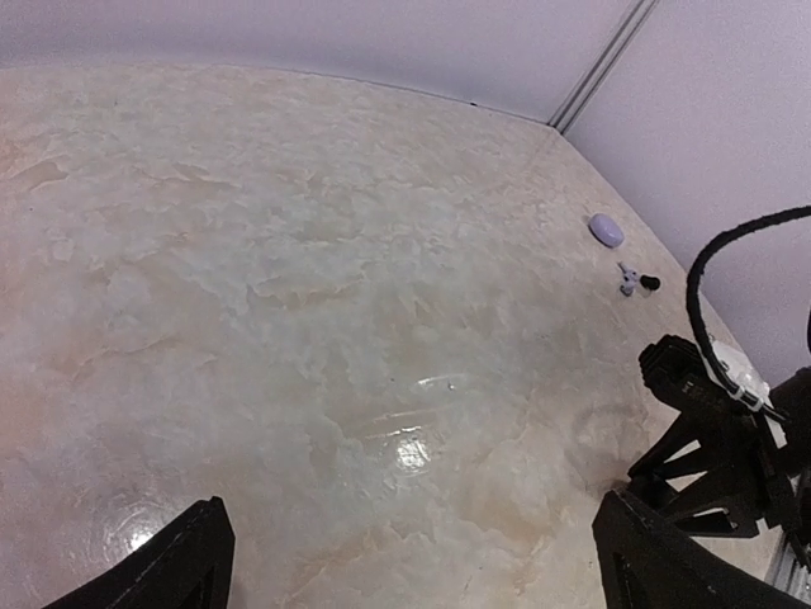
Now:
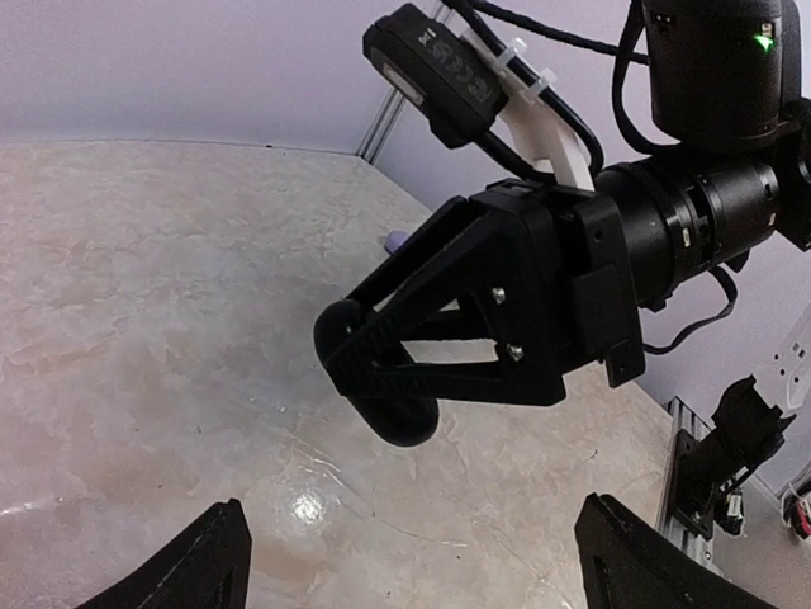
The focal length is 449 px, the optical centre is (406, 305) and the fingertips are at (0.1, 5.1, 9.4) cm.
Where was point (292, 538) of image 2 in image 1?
[524, 502]
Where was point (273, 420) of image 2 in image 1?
[512, 386]
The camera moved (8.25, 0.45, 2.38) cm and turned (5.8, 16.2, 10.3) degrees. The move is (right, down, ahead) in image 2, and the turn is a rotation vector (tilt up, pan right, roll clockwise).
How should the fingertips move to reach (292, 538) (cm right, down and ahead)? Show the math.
In image 1: (524, 502)
Lens distortion: too large to triangulate
Estimated depth: about 21.0 cm
Right of the camera: about -6.1 cm
Down from the camera: about 12.3 cm
From the fingertips = (right, down, depth) - fingertips = (-6.1, 12.3, 21.0) - (0.1, 5.1, 9.4) = (-6.2, 7.2, 11.6) cm
Is that point where the fingertips would close? no
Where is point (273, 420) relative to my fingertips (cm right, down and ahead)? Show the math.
In image 1: (512, 386)
Lens distortion: too large to triangulate
Estimated depth: about 26.8 cm
Right of the camera: about -8.4 cm
Down from the camera: about 7.3 cm
From the fingertips = (right, down, depth) - fingertips = (-8.4, 7.3, 26.8) - (0.1, 5.1, 9.4) = (-8.5, 2.2, 17.4) cm
Is that point where the fingertips would close? no
